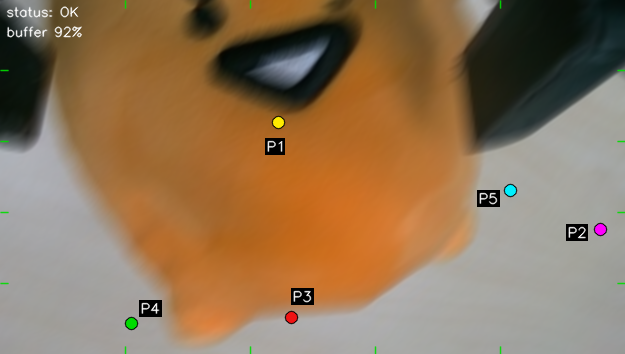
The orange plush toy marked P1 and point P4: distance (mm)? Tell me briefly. Around 199 mm, point to point.
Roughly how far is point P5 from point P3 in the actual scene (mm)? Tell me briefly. ~146 mm
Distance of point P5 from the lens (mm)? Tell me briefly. Somewhere near 243 mm.
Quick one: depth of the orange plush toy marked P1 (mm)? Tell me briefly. Depth: 83 mm.
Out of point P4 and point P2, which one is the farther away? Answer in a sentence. Point P2 is deeper.
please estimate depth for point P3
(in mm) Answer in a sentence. I'd say 255 mm.
